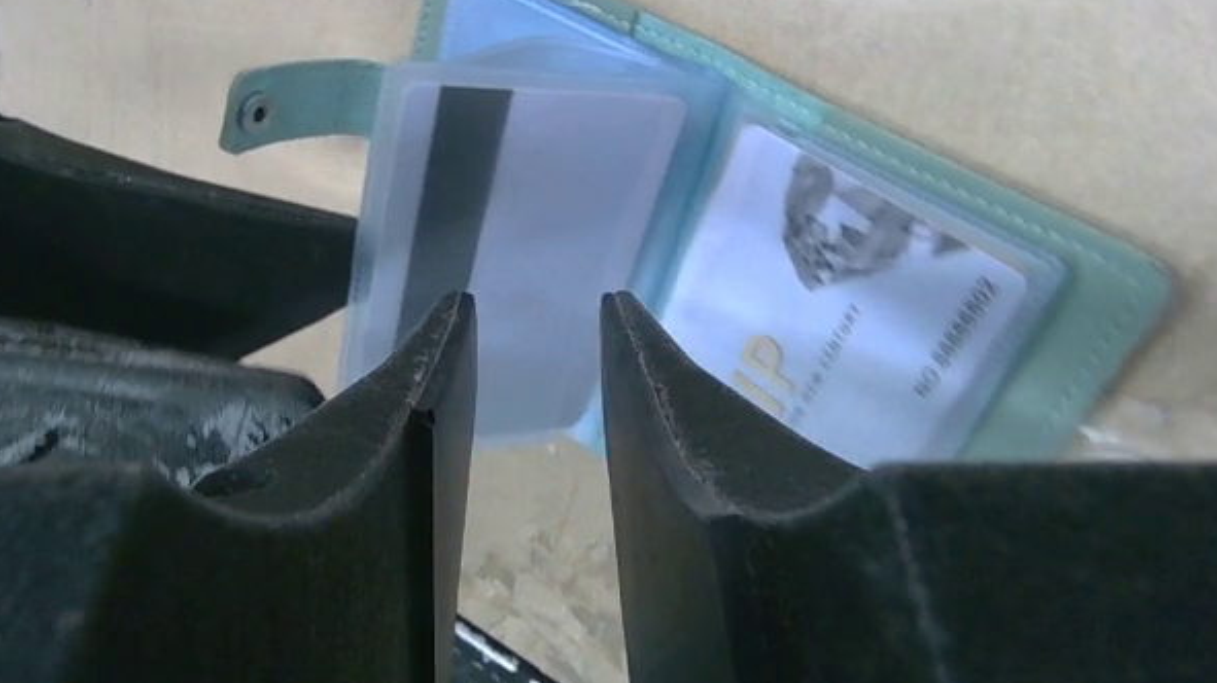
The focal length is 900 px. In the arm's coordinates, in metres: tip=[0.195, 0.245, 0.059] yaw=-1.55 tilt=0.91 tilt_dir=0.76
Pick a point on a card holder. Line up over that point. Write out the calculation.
Card holder: at (925, 315)
Where the gripper would land: (636, 268)
Error right in the image ≈ 0.049 m
Error up in the image ≈ -0.003 m
Image right, in the arm's axes = (cos(yaw), sin(yaw)) = (cos(-1.55), sin(-1.55)) = (0.021, -1.000)
Image up, in the arm's axes = (-sin(yaw), cos(yaw)) = (1.000, 0.021)
Move = error right * image right + error up * image up = 0.049 * (0.021, -1.000) + (-0.003) * (1.000, 0.021) = (-0.002, -0.049) m
Goal = tip + move = (0.195, 0.245) + (-0.002, -0.049) = (0.193, 0.196) m
Length of the move = sqrt((-0.002)^2 + (-0.049)^2) = 0.049 m
Lined up already (within 0.02 m)? 0.049 >= 0.02, so no
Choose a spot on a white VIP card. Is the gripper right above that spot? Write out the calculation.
White VIP card: at (847, 305)
Where the gripper would land: (636, 268)
Error right in the image ≈ 0.035 m
Error up in the image ≈ -0.004 m
Image right, in the arm's axes = (cos(yaw), sin(yaw)) = (cos(-1.55), sin(-1.55)) = (0.021, -1.000)
Image up, in the arm's axes = (-sin(yaw), cos(yaw)) = (1.000, 0.021)
Move = error right * image right + error up * image up = 0.035 * (0.021, -1.000) + (-0.004) * (1.000, 0.021) = (-0.003, -0.035) m
Goal = tip + move = (0.195, 0.245) + (-0.003, -0.035) = (0.192, 0.210) m
Length of the move = sqrt((-0.003)^2 + (-0.035)^2) = 0.035 m
Lined up (within 0.02 m)? 0.035 >= 0.02, so no
